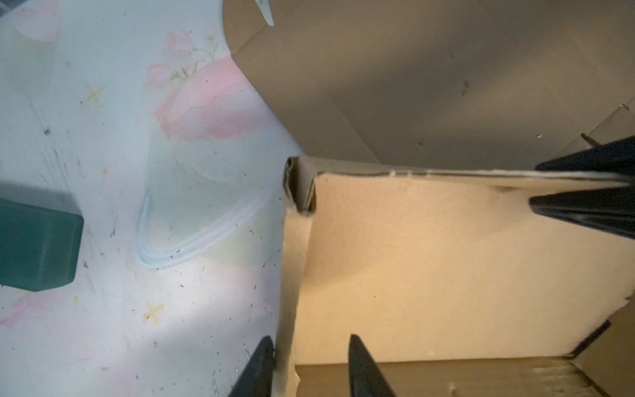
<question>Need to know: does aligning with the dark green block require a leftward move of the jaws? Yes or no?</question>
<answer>yes</answer>
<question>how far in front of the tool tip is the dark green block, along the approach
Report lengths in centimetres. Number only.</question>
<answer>10.9</answer>
